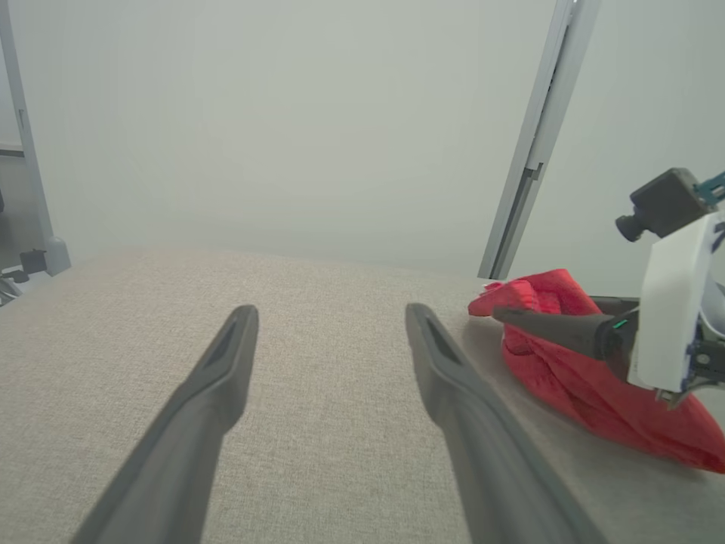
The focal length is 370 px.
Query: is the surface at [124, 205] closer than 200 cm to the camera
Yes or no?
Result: yes
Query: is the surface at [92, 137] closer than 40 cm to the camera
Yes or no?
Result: no
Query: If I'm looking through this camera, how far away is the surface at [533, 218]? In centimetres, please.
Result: about 80.9 cm
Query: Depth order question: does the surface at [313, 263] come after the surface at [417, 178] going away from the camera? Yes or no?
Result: no
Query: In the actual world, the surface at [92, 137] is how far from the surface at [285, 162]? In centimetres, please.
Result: about 36.9 cm
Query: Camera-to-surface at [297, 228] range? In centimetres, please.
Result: about 77.6 cm
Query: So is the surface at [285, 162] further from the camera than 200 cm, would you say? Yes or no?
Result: no
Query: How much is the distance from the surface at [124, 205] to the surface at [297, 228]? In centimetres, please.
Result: about 36.0 cm
